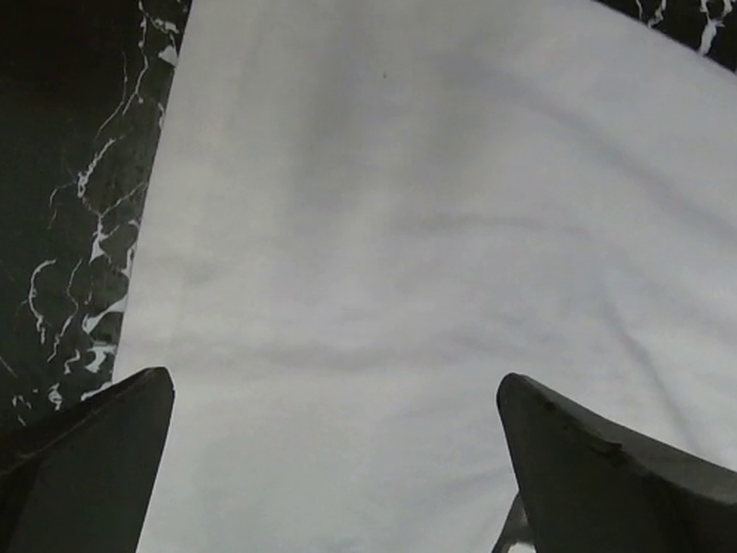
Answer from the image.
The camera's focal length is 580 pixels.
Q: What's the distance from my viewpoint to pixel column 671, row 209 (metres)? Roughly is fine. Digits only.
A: 0.23
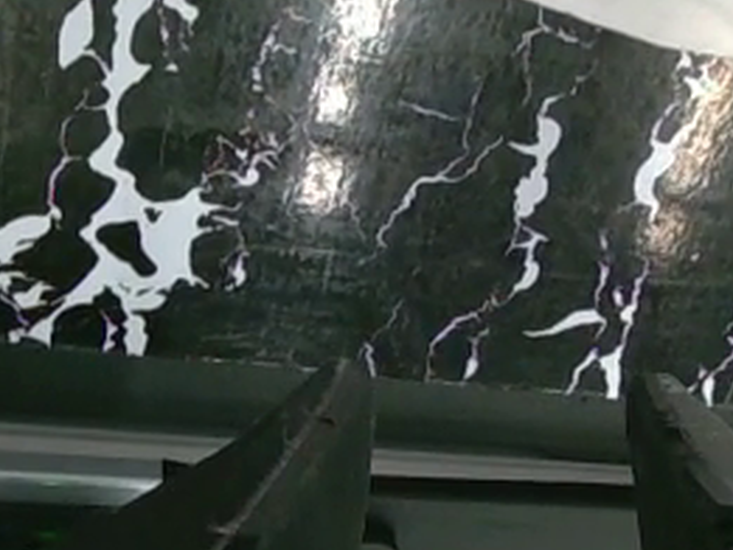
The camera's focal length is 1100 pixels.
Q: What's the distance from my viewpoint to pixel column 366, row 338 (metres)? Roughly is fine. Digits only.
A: 0.30
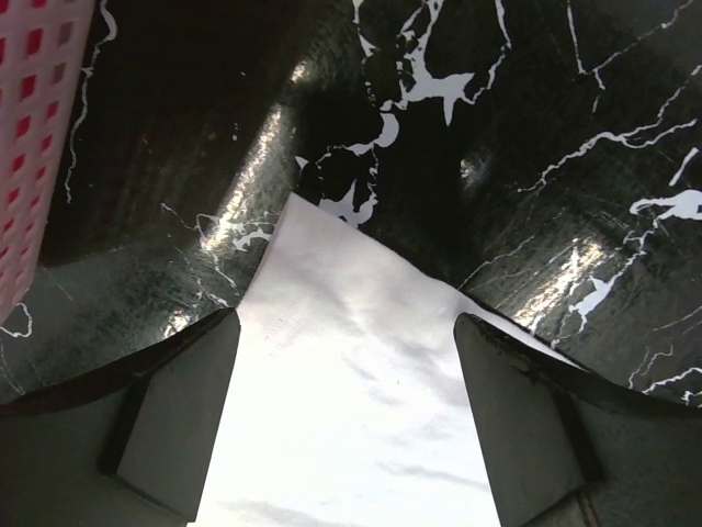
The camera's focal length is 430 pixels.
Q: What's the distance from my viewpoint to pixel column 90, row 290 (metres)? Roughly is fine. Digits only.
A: 0.17
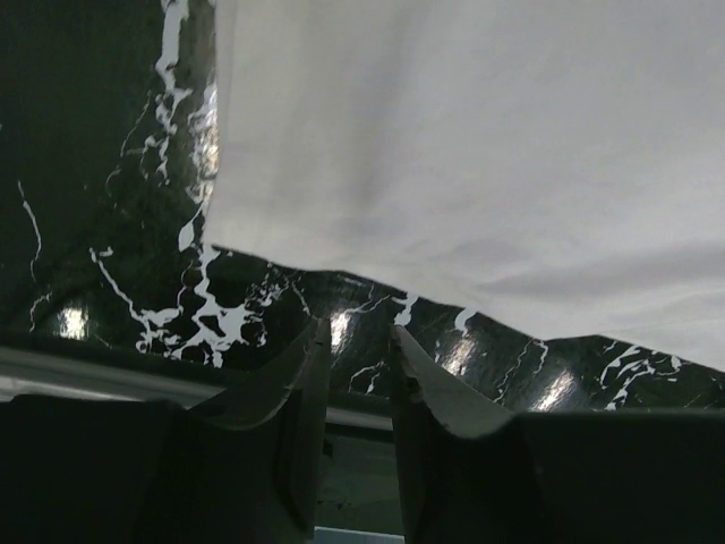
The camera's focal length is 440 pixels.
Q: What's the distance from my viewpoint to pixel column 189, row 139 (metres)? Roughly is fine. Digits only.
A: 0.18
